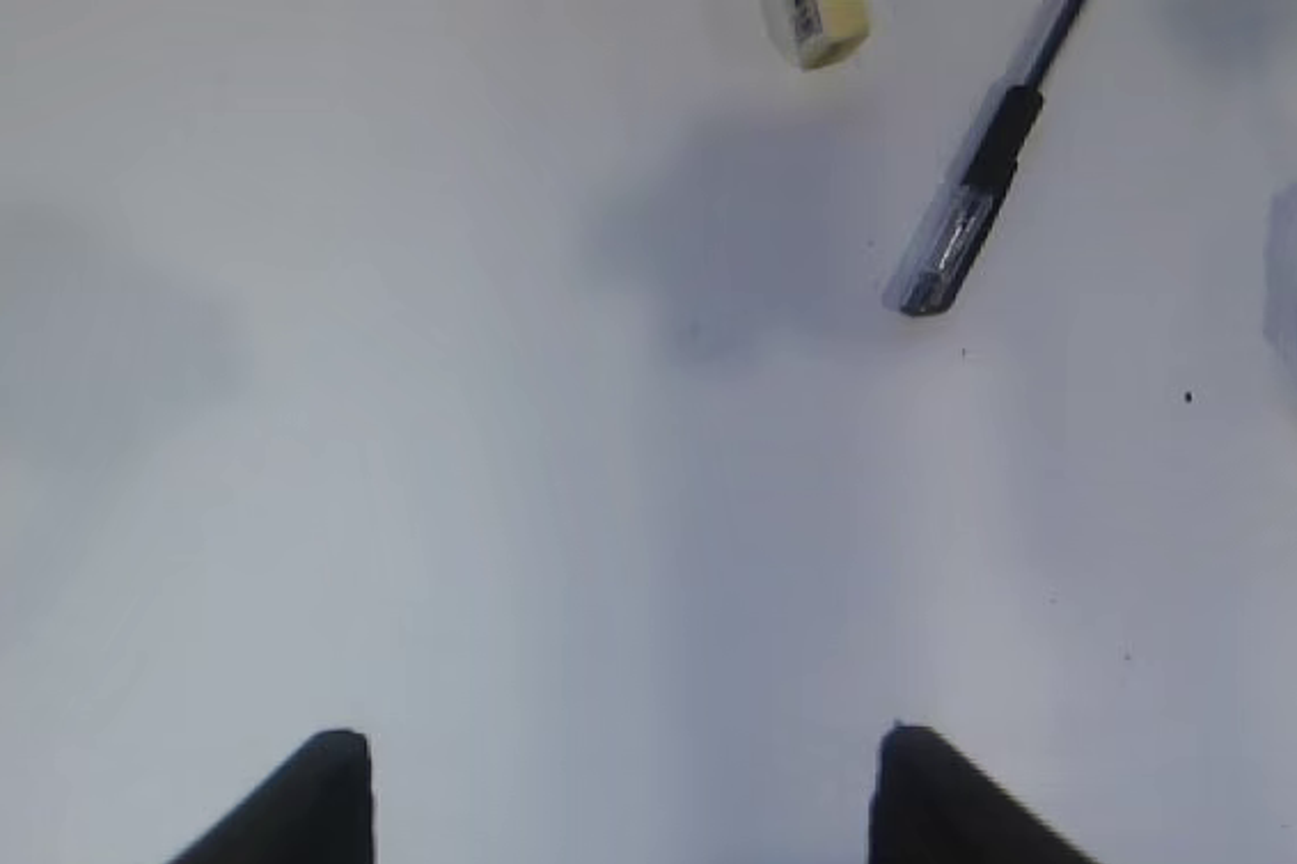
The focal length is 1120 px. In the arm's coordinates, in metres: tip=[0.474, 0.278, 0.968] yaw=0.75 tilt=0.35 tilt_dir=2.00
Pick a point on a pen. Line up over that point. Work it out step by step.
Pen: at (972, 211)
Where the gripper would land: (533, 604)
Offset right in the image ≈ 0.119 m
Offset up in the image ≈ 0.108 m
Image right, in the arm's axes = (cos(yaw), sin(yaw)) = (cos(0.75), sin(0.75)) = (0.732, 0.682)
Image up, in the arm's axes = (-sin(yaw), cos(yaw)) = (-0.682, 0.732)
Move = offset right · image right + offset up · image up = 0.119 · (0.732, 0.682) + 0.108 · (-0.682, 0.732) = (0.013, 0.160) m
Target = tip + move = (0.474, 0.278) + (0.013, 0.160) = (0.487, 0.438) m
Length of the move = √(0.013² + 0.160²) = 0.161 m
Lined up to begin with (within 0.02 m)? 0.161 ≥ 0.02, so no
